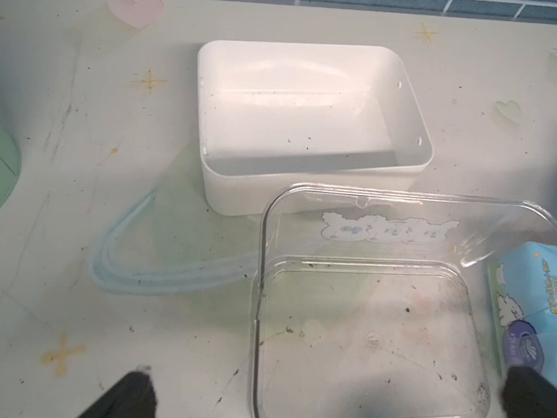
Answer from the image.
**Could you estimate how far the pack at <550, 326> is from the fingertips of the gripper?**
~20.6 centimeters

